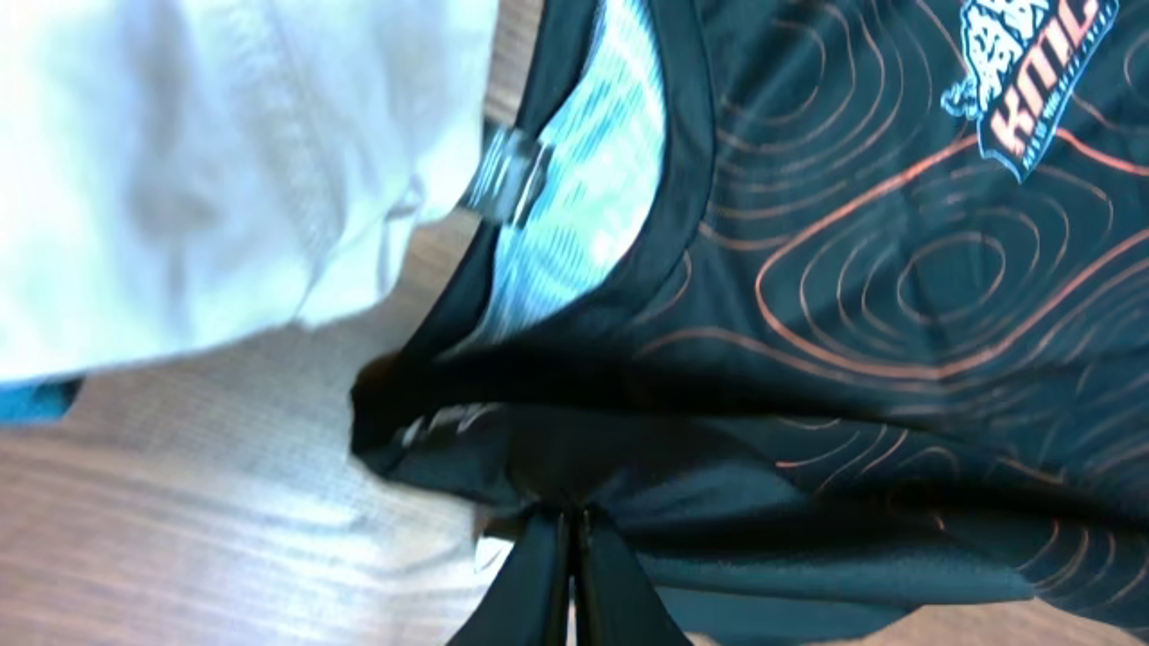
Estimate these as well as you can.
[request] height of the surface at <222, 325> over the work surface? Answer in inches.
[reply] It's 2.8 in up.
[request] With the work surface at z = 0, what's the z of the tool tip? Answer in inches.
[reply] The tips are 4.8 in up.
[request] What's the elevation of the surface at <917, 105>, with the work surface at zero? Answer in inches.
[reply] It's 0.0 in up.
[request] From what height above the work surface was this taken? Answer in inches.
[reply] The camera is at 8.0 in.
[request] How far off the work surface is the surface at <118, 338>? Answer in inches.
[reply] It's 3.0 in up.
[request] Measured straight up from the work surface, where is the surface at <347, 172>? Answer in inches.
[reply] Its height is 2.6 in.
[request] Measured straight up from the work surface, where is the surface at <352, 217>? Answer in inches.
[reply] It's 2.4 in up.
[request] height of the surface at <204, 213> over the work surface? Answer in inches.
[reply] Its height is 3.0 in.
